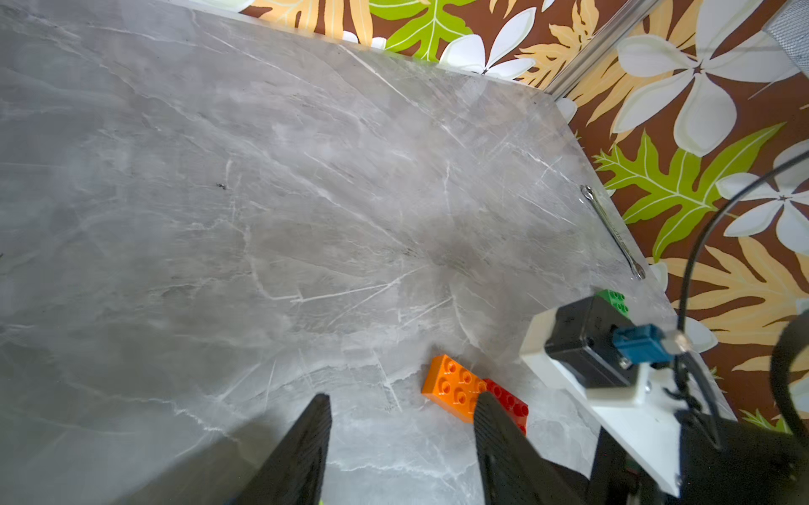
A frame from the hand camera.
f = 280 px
* **required lateral move for the orange brick seen at (453, 388):** Right.
* **fingers to the orange brick seen at (453, 388) forward along the gripper's pointing direction:** 97 millimetres.
